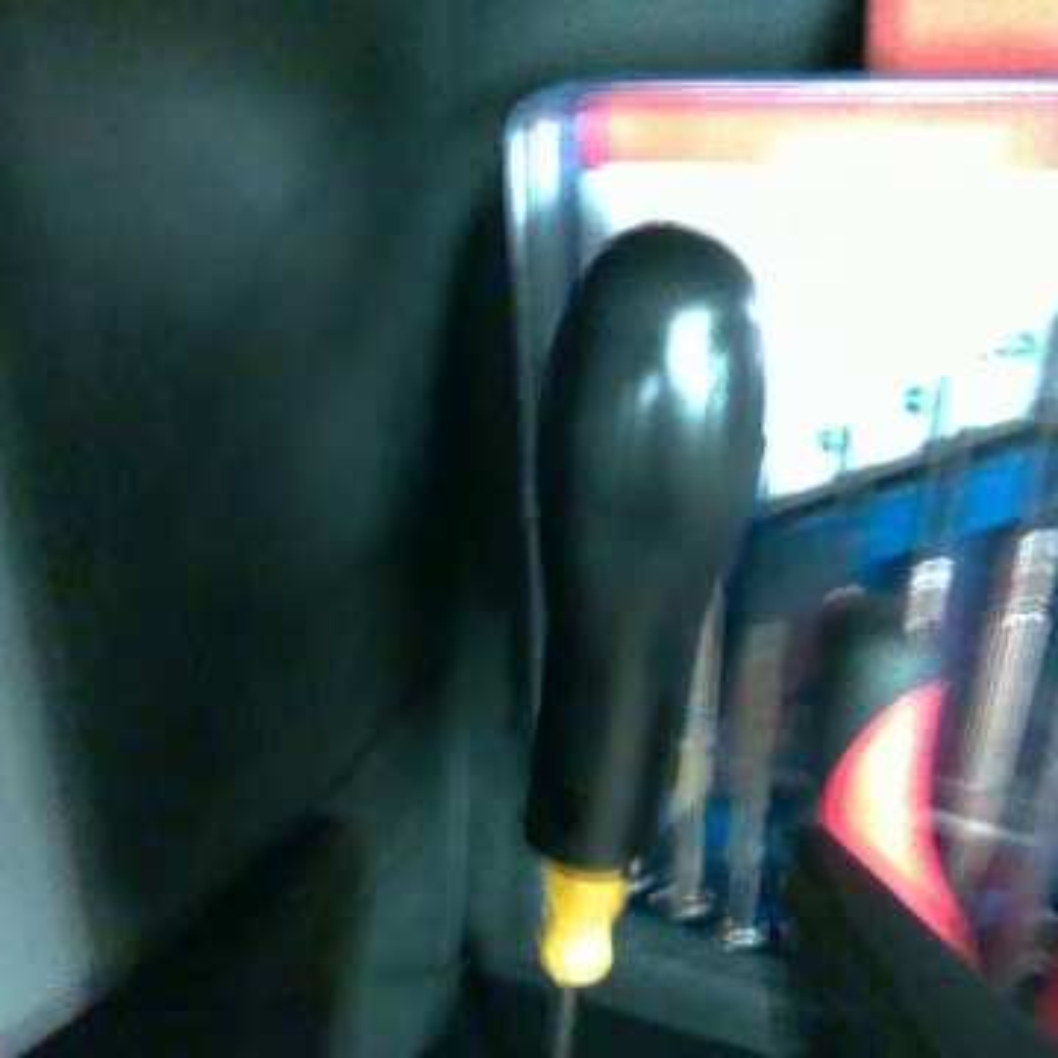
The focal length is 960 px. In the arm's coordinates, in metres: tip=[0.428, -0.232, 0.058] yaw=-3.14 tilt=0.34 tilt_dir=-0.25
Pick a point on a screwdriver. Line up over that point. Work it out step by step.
Screwdriver: at (653, 401)
Where the gripper would land: (628, 738)
Offset right in the picture ≈ 0.001 m
Offset up in the picture ≈ 0.042 m
Picture right, in the arm's axes = (cos(yaw), sin(yaw)) = (cos(-3.14), sin(-3.14)) = (-1.000, -0.002)
Picture up, in the arm's axes = (-sin(yaw), cos(yaw)) = (0.002, -1.000)
Move = offset right × picture right + offset up × picture up = 0.001 × (-1.000, -0.002) + 0.042 × (0.002, -1.000) = (-0.001, -0.042) m
Goal = tip + move = (0.428, -0.232) + (-0.001, -0.042) = (0.427, -0.274) m
Length of the move = √((-0.001)² + (-0.042)²) = 0.042 m
Lined up to begin with (within 0.02 m)? 0.042 ≥ 0.02, so no
